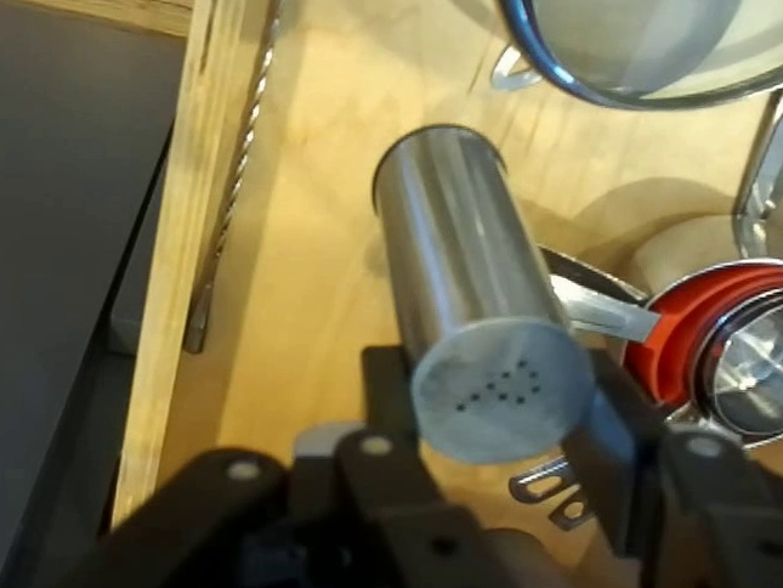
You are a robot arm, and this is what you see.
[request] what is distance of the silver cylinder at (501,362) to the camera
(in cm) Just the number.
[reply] 15.5
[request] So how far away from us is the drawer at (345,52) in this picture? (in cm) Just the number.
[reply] 30.9
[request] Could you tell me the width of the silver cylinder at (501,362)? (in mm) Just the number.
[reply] 29
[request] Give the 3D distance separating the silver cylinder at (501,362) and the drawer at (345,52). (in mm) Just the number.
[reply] 183
